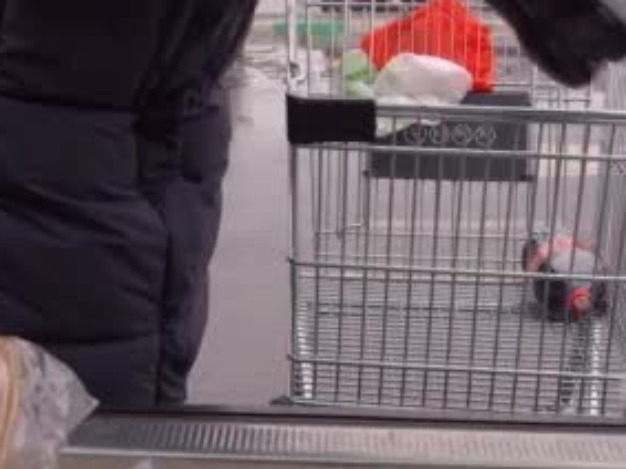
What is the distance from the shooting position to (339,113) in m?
1.54

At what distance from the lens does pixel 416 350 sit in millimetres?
2217

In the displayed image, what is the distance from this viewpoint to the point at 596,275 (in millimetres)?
1830

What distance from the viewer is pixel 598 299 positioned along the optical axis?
2.02 meters

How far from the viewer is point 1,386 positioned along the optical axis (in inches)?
32.0

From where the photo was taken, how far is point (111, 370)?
4.76ft

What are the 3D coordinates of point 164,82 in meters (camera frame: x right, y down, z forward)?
(-0.17, -0.18, 1.33)

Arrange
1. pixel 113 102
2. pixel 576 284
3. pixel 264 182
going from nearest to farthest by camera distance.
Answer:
pixel 113 102, pixel 576 284, pixel 264 182

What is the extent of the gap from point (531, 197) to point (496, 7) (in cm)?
80

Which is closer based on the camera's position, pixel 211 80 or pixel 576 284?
pixel 211 80

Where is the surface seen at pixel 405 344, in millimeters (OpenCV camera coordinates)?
(162, 191, 1992)

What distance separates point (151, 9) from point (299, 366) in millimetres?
952

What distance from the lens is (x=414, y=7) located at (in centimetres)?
245

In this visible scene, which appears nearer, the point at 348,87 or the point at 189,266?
the point at 189,266

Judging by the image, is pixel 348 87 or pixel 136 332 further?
pixel 348 87

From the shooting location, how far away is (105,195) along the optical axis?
1.34 m

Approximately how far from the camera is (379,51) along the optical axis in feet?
7.52

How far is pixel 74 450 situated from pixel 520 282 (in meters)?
1.09

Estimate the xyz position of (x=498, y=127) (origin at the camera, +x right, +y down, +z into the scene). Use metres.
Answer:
(0.31, -0.18, 1.92)

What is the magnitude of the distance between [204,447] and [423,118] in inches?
22.0

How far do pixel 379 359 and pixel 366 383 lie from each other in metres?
0.16

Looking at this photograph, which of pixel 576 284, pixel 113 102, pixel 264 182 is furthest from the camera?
pixel 264 182

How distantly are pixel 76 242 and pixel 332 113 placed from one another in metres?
0.41
